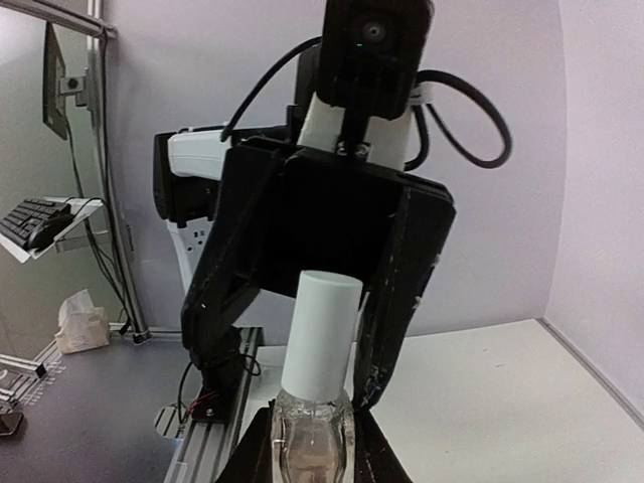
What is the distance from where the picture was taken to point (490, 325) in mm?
807

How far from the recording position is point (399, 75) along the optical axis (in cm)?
11.2

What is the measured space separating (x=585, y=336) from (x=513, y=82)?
60.5 centimetres

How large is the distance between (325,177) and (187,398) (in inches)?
23.81

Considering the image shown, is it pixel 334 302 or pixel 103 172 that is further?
pixel 103 172

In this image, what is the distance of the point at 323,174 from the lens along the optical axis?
5.47 inches

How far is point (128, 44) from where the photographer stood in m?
0.591

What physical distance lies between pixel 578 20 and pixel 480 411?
0.850 m

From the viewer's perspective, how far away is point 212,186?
1.547 feet

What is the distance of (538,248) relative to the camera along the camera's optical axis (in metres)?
0.744

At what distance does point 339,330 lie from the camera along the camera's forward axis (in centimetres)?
8.2

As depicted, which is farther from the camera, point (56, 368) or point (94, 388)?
point (56, 368)

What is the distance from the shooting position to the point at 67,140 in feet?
2.222

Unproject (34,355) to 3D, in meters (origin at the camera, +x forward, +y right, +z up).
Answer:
(0.679, -0.743, -0.301)

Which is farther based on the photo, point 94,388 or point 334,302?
point 94,388

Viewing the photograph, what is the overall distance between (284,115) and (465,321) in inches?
25.32

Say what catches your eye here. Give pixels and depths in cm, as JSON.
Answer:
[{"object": "bottle", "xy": [313, 428], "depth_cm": 7.9}]

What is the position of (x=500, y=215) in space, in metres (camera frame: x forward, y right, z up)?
(0.718, 0.426, 0.061)
